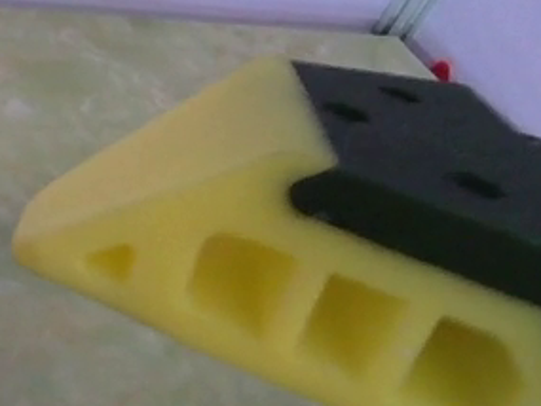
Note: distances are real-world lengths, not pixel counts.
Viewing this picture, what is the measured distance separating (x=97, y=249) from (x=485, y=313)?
0.038 m

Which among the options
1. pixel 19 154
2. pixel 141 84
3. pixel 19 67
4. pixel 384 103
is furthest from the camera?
pixel 141 84

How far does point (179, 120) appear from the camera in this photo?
8.8 cm

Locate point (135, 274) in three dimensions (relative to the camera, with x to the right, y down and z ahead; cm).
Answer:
(-1.4, 0.7, 7.7)

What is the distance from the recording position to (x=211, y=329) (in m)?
0.077

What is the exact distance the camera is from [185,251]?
75 mm

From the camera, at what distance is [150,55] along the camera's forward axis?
58.0 centimetres

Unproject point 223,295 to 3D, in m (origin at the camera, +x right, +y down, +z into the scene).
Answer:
(-0.005, 0.010, 0.079)

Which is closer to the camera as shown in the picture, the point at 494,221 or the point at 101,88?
the point at 494,221

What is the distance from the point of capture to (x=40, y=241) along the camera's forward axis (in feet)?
0.258

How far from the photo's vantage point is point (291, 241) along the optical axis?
7.2cm

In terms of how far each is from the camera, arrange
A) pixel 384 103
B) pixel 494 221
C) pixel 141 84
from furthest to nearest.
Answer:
1. pixel 141 84
2. pixel 384 103
3. pixel 494 221

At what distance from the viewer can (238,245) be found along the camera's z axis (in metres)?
0.080

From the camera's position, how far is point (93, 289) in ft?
0.259

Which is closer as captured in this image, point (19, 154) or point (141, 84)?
point (19, 154)

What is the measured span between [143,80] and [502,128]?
18.73 inches

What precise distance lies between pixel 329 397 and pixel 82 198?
0.034 m

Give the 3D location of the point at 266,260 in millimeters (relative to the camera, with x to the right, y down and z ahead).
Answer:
(-1, 6, 77)

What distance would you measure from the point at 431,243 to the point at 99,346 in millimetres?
317

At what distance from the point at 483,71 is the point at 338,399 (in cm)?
77.1

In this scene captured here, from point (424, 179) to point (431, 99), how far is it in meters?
0.031

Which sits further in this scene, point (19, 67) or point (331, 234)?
point (19, 67)

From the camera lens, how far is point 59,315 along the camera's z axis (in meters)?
0.365
